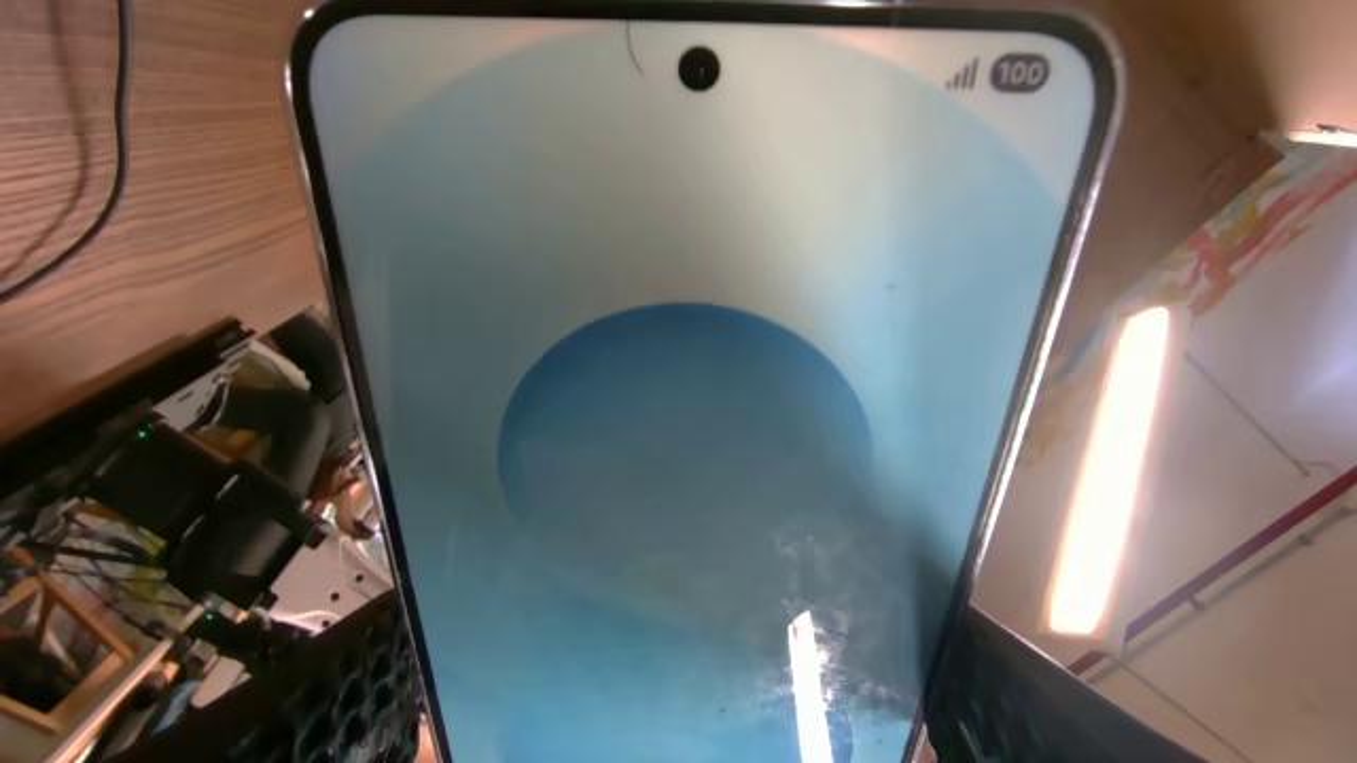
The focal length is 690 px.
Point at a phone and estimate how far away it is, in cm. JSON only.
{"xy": [700, 219], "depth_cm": 6.7}
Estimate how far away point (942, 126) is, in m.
0.063
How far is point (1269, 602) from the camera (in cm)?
213.9
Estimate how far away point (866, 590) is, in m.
0.085
